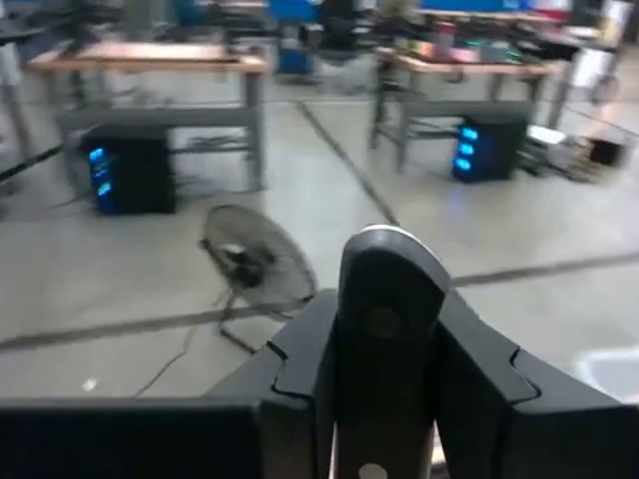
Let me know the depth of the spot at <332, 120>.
4.52 m
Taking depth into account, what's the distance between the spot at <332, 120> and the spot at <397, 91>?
1.12 m
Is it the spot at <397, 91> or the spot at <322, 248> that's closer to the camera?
the spot at <322, 248>
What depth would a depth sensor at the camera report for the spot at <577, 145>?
3.67 m
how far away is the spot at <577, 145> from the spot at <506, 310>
2.41 m
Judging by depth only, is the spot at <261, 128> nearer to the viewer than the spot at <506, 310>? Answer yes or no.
no
